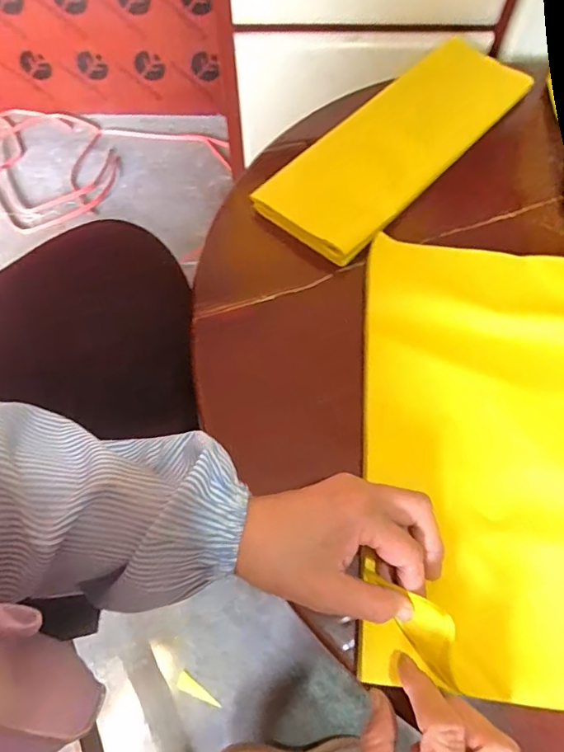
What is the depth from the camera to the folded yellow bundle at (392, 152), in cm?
52.5
